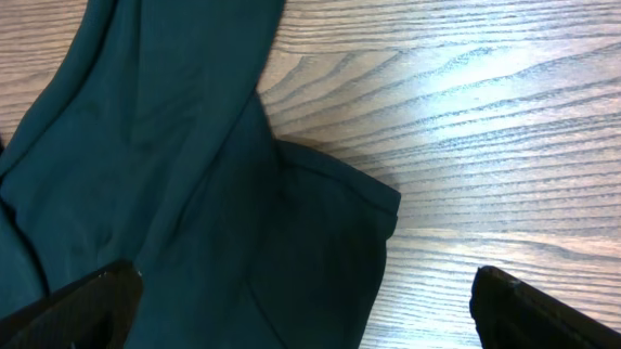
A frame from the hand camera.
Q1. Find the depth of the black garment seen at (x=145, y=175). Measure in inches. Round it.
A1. About 10in.

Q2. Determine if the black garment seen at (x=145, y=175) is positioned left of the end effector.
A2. Yes.

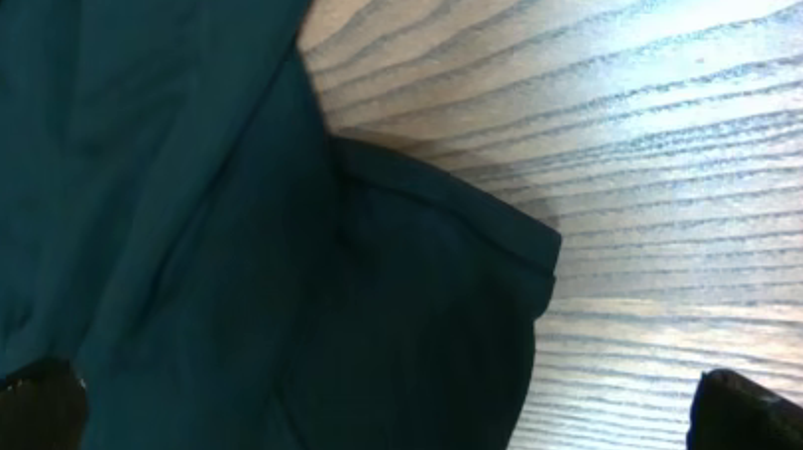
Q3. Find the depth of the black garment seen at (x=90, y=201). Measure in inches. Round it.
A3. About 10in.

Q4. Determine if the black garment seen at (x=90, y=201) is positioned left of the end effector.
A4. Yes.

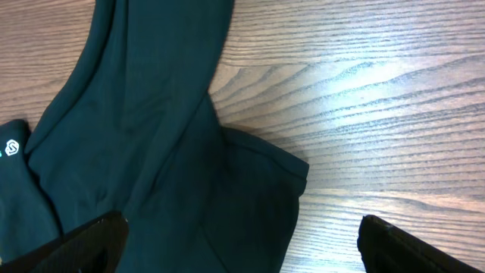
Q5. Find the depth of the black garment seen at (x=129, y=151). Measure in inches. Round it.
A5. About 10in.

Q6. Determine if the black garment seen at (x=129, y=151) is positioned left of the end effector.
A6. Yes.

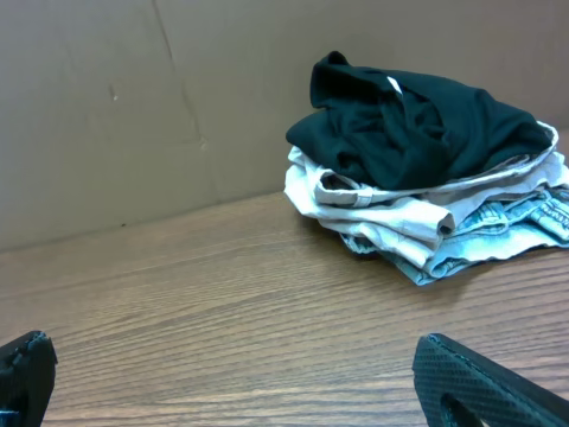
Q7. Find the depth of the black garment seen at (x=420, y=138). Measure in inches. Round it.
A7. About 13in.

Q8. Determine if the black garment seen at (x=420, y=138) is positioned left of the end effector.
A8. No.

